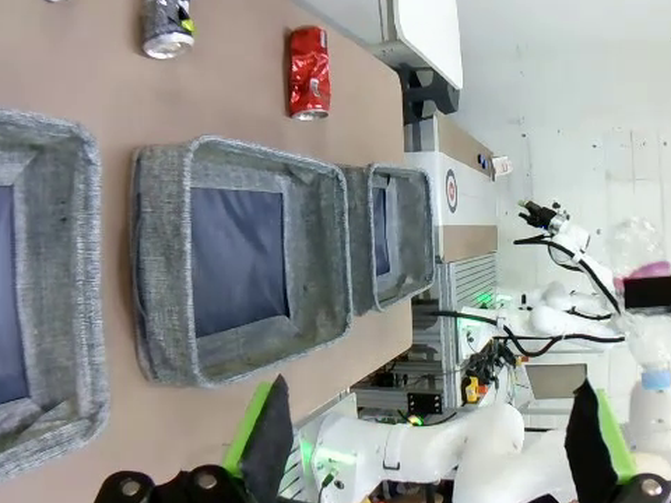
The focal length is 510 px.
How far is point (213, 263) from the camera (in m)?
0.52
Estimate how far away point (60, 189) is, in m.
0.32
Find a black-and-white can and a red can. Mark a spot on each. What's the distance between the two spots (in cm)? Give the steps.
Black-and-white can: pixel (168, 3), depth ~ 39.5 cm
Red can: pixel (306, 71), depth ~ 64.5 cm
Gap across the image ~ 9.0 cm
Depth gap = 64.5 - 39.5 = 25.0 cm
Total distance = sqrt(gap across the image**2 + depth gap**2) = sqrt(9.0**2 + 25.0**2) = 26.6 cm
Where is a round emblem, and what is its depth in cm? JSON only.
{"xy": [452, 192], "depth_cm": 211.1}
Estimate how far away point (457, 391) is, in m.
2.04
